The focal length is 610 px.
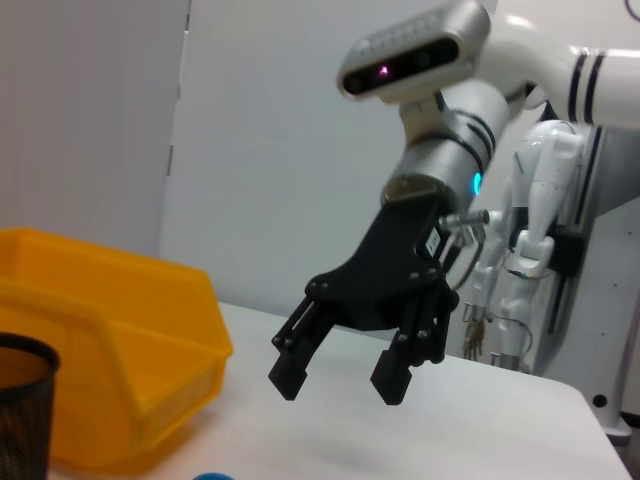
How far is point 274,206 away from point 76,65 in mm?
315

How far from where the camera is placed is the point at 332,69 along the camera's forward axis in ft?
2.635

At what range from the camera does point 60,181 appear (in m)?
0.643

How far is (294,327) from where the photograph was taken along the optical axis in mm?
415

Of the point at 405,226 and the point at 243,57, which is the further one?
the point at 243,57

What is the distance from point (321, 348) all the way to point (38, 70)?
425mm

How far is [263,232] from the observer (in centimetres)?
85.2

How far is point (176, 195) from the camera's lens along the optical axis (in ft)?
2.872

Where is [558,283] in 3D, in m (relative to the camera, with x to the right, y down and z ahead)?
(0.812, 0.135, 2.036)

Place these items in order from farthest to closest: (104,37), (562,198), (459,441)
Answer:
(562,198)
(104,37)
(459,441)

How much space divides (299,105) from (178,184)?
0.684ft

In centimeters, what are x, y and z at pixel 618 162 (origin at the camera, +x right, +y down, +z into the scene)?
(94.8, -25.0, 191.3)

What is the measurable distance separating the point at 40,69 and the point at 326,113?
0.360m

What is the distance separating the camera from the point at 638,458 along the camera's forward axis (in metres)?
2.077

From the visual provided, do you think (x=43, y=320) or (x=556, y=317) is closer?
(x=43, y=320)

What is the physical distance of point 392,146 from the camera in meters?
0.797

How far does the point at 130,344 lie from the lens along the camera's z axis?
0.516 meters

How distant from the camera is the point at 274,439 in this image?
497mm

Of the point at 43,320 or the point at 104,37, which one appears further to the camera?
the point at 104,37

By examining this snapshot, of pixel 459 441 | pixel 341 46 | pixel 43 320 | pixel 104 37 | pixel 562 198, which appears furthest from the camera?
pixel 562 198

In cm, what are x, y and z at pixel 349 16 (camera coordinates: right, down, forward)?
(4.6, -29.2, 79.0)

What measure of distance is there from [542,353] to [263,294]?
4.945 feet

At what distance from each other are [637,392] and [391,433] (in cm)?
189.5
